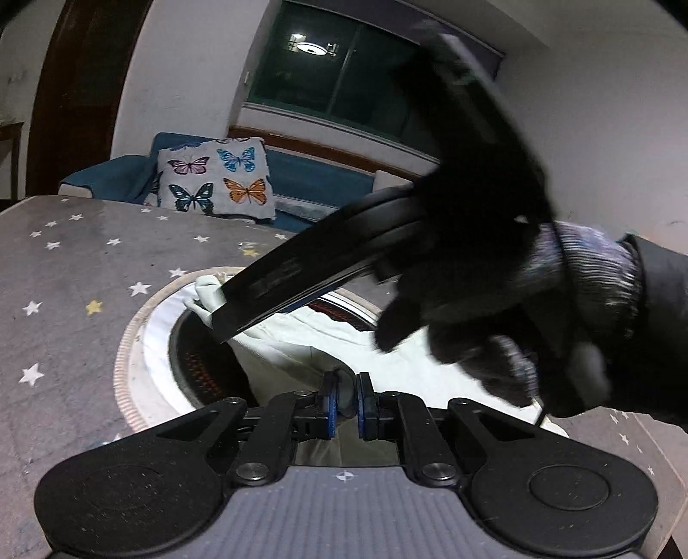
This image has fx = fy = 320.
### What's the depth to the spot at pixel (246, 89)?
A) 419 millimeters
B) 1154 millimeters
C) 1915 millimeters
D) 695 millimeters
C

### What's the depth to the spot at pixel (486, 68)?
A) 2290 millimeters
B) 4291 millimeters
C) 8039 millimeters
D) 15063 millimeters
A

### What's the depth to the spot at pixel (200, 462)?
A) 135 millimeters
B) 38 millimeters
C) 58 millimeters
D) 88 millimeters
C

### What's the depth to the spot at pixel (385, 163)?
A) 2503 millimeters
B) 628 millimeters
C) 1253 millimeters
A

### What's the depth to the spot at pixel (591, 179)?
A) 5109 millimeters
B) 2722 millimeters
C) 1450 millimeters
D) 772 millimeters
C

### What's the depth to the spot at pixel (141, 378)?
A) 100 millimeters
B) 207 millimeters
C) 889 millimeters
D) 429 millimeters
B

